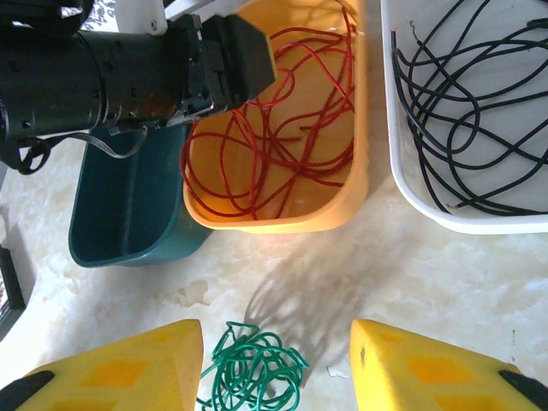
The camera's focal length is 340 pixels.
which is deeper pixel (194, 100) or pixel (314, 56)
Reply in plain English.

The farther one is pixel (314, 56).

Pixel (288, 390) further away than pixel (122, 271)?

no

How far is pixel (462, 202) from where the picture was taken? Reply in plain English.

Maybe 0.248m.

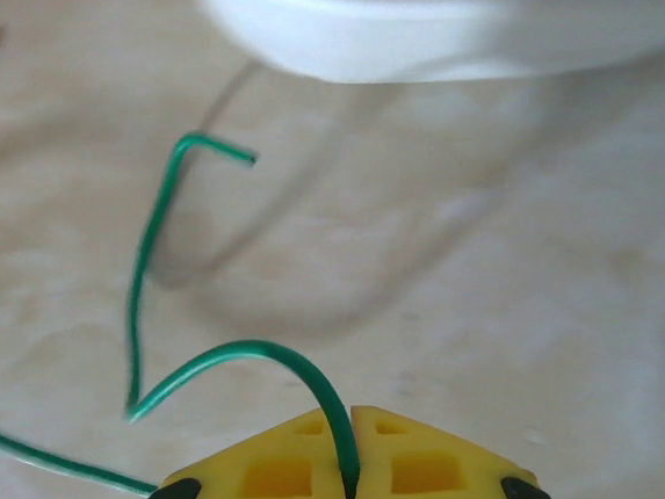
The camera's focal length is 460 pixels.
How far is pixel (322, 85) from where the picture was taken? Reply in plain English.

Maybe 0.128m.

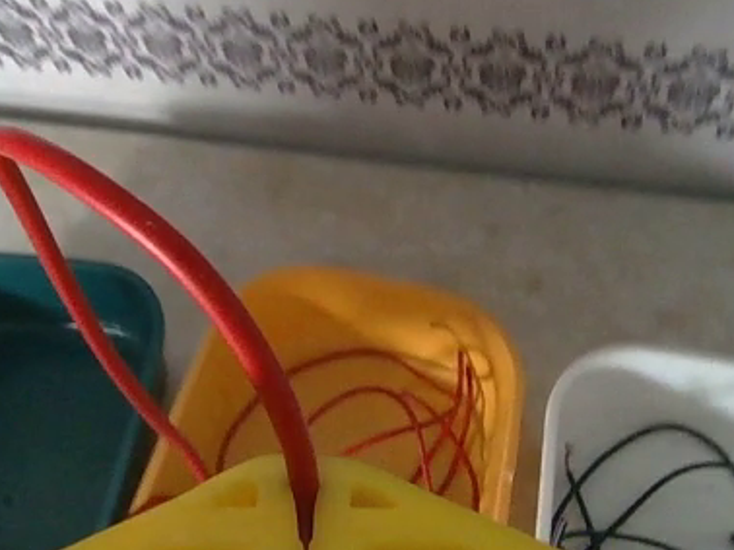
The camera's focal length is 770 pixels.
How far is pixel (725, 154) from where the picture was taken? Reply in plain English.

Maybe 0.533m.

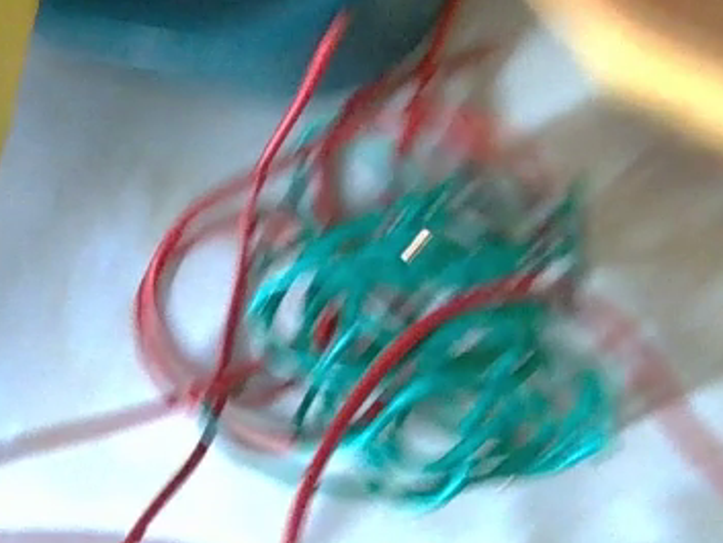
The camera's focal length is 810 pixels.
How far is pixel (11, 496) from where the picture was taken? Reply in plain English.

Maybe 0.233m.

